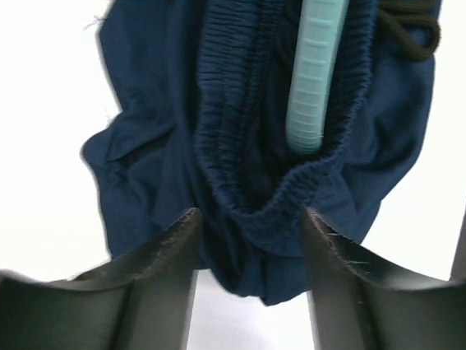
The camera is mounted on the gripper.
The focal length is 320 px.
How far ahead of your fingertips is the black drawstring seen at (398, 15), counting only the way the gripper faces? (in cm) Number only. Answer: 10.5
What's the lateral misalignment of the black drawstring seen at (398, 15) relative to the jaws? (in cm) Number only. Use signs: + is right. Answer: 8.4
